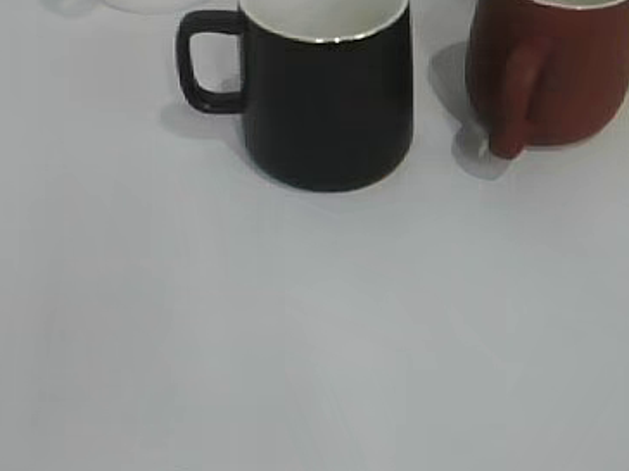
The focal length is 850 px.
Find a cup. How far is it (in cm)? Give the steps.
Position in the image: (320, 19)
Opposite edges: (178, 70), (412, 70)
Size in pixels = 412 - 178 = 234 px
Real size ≈ 11.6 cm
Depth = focal length · real size / size in pixels = 850 · 11.6 / 234 = 42.1 cm
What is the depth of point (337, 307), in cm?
38.1
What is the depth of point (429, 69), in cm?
50.9
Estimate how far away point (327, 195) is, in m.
0.431
